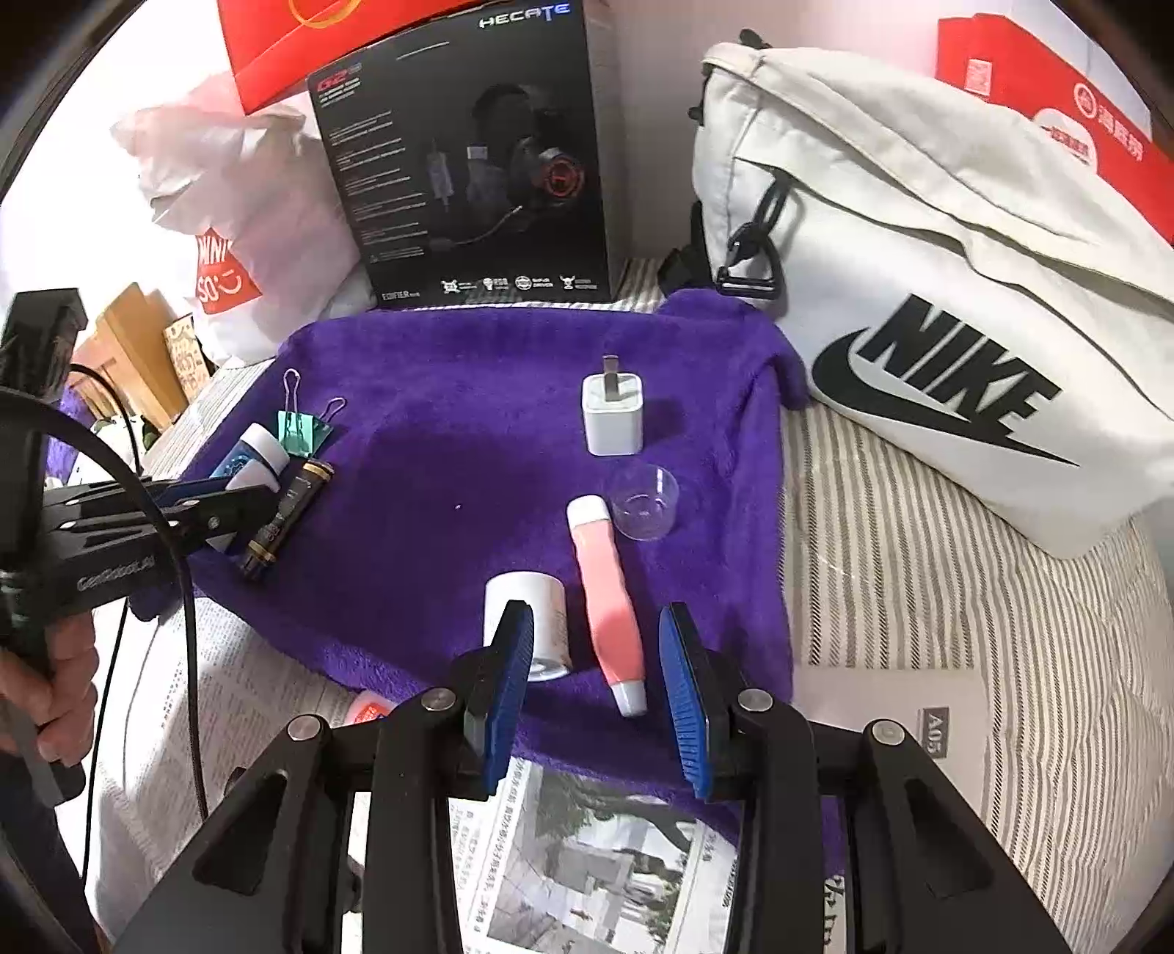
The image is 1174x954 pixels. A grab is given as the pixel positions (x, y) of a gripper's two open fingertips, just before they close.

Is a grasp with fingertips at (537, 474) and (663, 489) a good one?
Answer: No

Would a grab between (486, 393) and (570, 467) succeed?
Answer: No

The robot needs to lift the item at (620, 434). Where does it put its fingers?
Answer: [[564, 421], [665, 417]]

